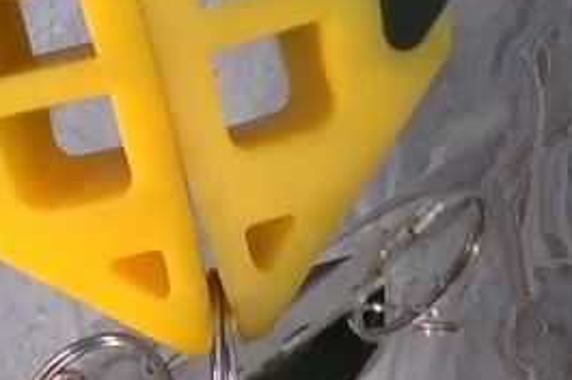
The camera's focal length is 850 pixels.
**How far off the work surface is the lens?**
~26.1 cm.

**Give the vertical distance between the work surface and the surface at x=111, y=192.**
~18.4 cm.

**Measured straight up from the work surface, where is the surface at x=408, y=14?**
~19.6 cm.

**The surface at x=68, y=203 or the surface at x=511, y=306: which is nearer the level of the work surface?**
The surface at x=511, y=306.

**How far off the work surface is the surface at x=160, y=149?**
~18.9 cm.

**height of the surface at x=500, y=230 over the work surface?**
~0.0 cm.

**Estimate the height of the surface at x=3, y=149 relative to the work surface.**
~18.8 cm.

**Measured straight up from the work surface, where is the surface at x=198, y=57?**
~19.4 cm.

